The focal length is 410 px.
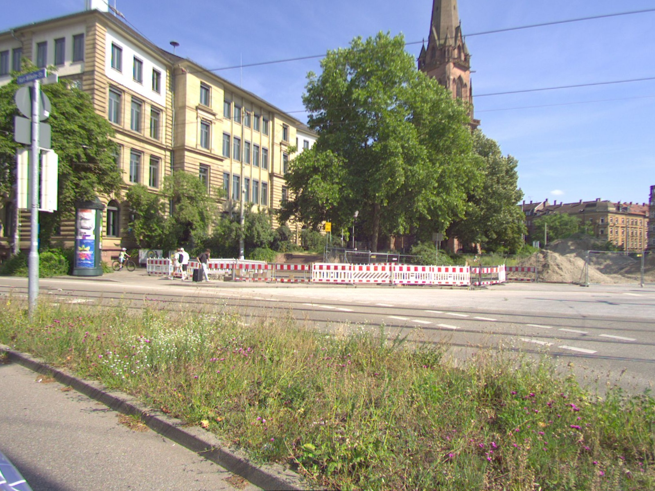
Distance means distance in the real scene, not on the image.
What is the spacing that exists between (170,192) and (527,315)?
27817mm

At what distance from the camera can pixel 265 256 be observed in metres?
30.7

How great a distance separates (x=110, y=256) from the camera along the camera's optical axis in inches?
1270

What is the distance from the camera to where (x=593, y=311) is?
1139cm

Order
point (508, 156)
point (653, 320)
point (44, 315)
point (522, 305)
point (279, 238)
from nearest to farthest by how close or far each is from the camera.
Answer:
point (44, 315)
point (653, 320)
point (522, 305)
point (508, 156)
point (279, 238)

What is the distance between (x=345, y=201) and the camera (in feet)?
112

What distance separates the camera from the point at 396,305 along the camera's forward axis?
41.1 feet

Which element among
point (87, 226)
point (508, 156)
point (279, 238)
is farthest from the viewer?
point (279, 238)

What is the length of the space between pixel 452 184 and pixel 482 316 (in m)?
26.4

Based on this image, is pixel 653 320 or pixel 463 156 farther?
pixel 463 156

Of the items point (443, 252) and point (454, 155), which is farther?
point (443, 252)

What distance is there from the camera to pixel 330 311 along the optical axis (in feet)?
35.1

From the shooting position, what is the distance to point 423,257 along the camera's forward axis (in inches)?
1581

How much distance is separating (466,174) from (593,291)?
1784cm

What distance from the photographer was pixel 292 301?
13.3 m

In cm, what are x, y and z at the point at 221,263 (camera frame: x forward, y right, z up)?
(2686, -705, -118)

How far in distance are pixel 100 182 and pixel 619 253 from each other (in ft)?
135

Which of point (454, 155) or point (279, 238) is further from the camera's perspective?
point (279, 238)

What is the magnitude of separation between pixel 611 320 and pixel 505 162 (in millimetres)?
38081

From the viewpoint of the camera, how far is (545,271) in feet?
99.0

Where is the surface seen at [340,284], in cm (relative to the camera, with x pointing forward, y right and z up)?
(2212, 71, -206)

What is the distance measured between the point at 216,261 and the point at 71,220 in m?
9.67

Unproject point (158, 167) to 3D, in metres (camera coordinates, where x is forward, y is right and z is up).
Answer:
(38.33, -16.17, 7.26)
